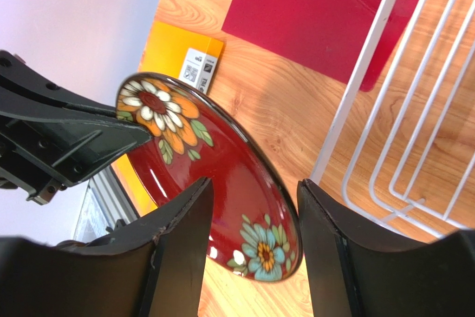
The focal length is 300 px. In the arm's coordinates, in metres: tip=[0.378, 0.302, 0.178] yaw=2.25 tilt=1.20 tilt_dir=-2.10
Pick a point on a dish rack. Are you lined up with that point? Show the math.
Dish rack: at (407, 208)
Where the gripper would land if it went straight down: (260, 183)
Gap right in the image ~ 0.025 m
Gap up in the image ~ -0.014 m
Image right, in the arm's axes = (cos(yaw), sin(yaw)) = (cos(2.25), sin(2.25)) = (-0.628, 0.778)
Image up, in the arm's axes = (-sin(yaw), cos(yaw)) = (-0.778, -0.628)
Move = gap right * image right + gap up * image up = 0.025 * (-0.628, 0.778) + (-0.014) * (-0.778, -0.628) = (-0.005, 0.028) m
New position = tip + move = (0.378, 0.302) + (-0.005, 0.028) = (0.373, 0.330) m
Distance to move = sqrt((-0.005)**2 + 0.028**2) = 0.028 m
Lined up (within 0.02 m)? 0.028 >= 0.02, so no
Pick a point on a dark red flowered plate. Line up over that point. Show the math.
Dark red flowered plate: at (201, 146)
Where the gripper would land if it went straight down: (260, 183)
Gap right in the image ~ -0.041 m
Gap up in the image ~ 0.024 m
Image right, in the arm's axes = (cos(yaw), sin(yaw)) = (cos(2.25), sin(2.25)) = (-0.628, 0.778)
Image up, in the arm's axes = (-sin(yaw), cos(yaw)) = (-0.778, -0.628)
Move = gap right * image right + gap up * image up = -0.041 * (-0.628, 0.778) + 0.024 * (-0.778, -0.628) = (0.007, -0.047) m
New position = tip + move = (0.378, 0.302) + (0.007, -0.047) = (0.385, 0.255) m
Distance to move = sqrt(0.007**2 + (-0.047)**2) = 0.048 m
Lined up before the move (within 0.02 m)? 0.048 >= 0.02, so no
